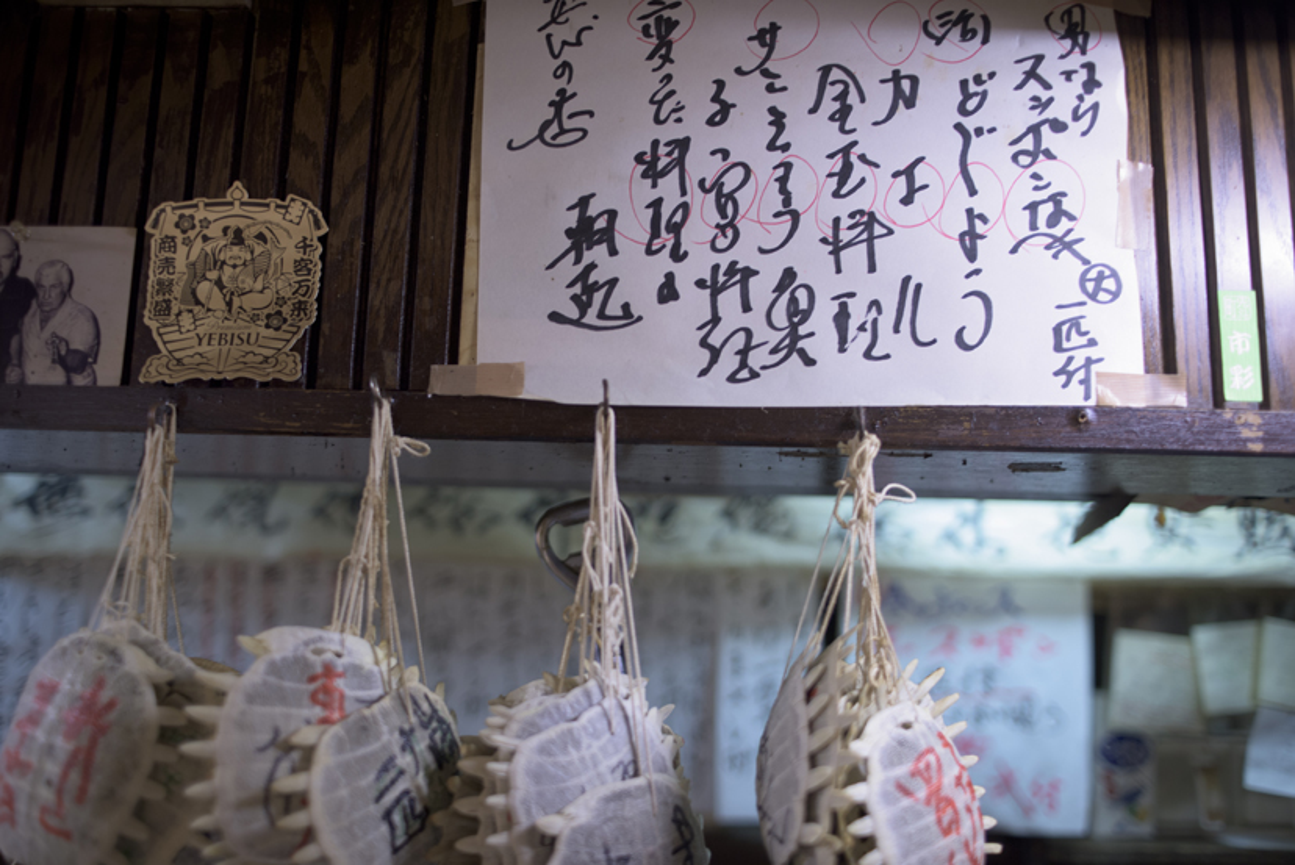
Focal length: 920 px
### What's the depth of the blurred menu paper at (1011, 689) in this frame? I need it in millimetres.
~785 millimetres

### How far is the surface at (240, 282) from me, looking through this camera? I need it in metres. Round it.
~0.57 metres

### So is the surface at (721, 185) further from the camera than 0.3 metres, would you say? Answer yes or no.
Yes

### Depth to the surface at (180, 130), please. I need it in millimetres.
~597 millimetres

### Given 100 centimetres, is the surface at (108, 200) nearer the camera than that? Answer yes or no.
Yes

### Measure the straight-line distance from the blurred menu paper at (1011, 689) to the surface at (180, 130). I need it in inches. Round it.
~30 inches

